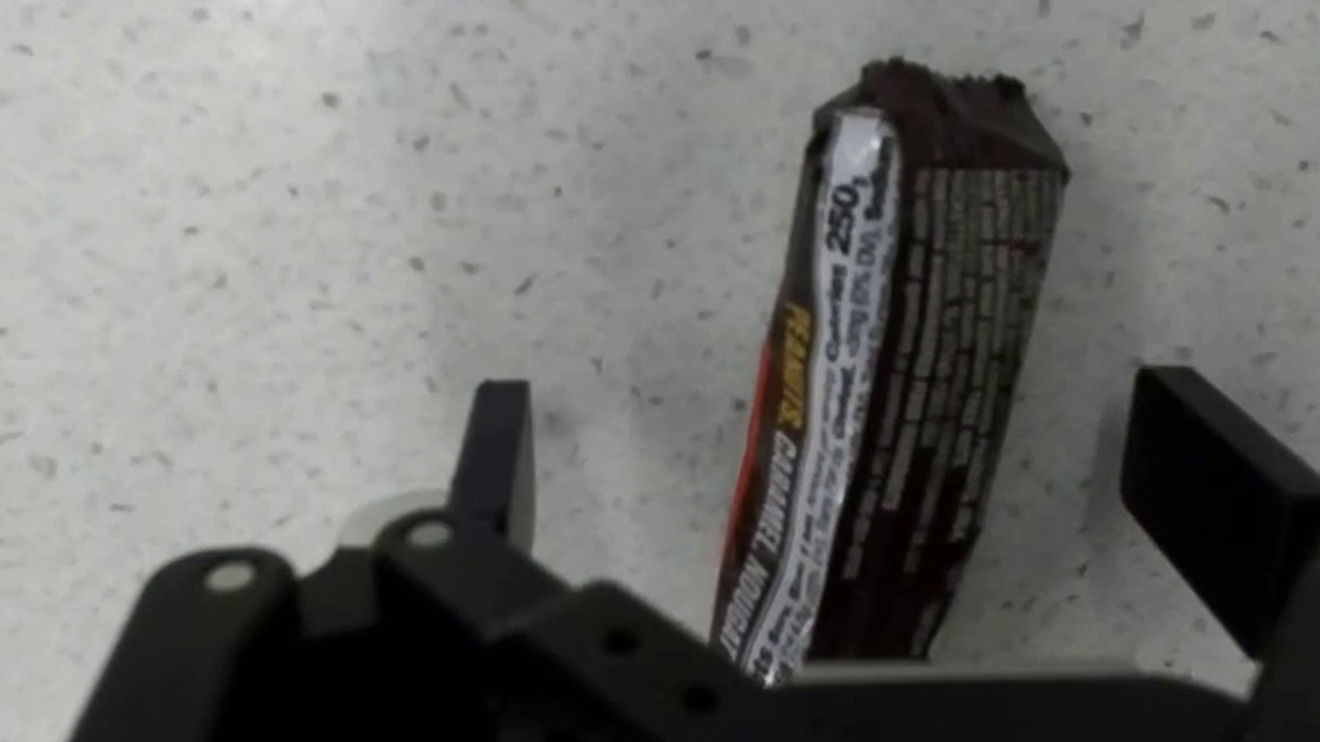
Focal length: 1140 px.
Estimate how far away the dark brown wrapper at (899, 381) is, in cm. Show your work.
True size ~ 3.4 cm
Edges: (764, 353), (1011, 406)
Apparent size = sqrt((1011 - 764)**2 + (406 - 353)**2) = 253 px
Distance from the camera = focal length * true size / apparent size = 1140 * 3.4 / 253 = 15.3 cm
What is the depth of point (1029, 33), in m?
0.156
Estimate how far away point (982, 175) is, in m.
0.140
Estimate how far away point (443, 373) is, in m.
0.173
